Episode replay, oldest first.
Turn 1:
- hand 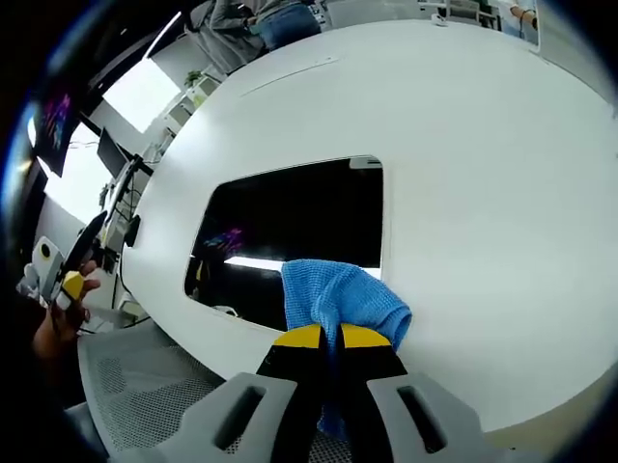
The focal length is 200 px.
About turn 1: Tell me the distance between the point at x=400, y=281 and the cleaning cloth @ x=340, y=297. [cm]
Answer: It's about 4.8 centimeters.
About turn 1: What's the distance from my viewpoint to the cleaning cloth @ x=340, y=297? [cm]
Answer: About 11.3 centimeters from the camera.
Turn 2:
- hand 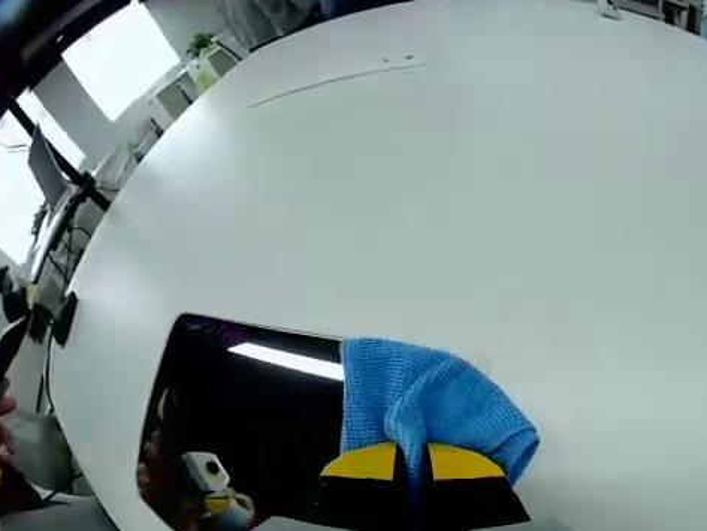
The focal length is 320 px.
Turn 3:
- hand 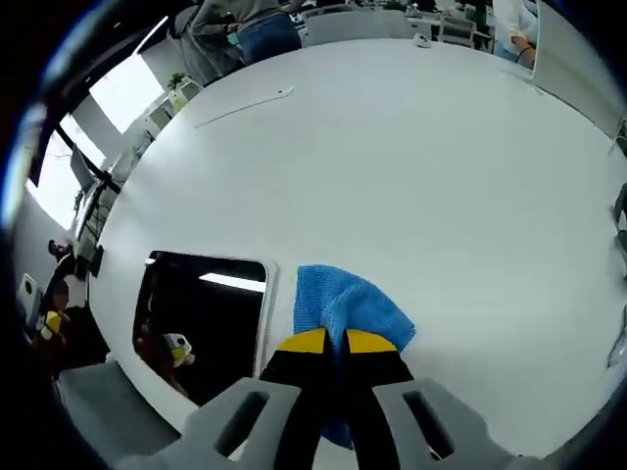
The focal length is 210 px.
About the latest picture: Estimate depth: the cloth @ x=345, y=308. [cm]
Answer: The cloth @ x=345, y=308 sits about 11.1 centimeters away.
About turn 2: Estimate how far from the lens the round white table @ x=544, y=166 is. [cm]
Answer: It's about 18.0 centimeters away.
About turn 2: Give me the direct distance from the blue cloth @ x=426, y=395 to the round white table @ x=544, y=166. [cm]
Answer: 17.3 centimeters or so.
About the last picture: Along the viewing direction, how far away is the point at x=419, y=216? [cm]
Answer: That's 16.2 centimeters.
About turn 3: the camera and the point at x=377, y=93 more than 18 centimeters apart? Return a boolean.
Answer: true
